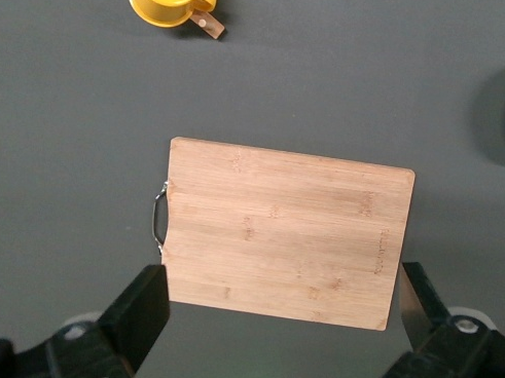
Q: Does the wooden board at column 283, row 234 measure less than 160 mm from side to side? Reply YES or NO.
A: NO
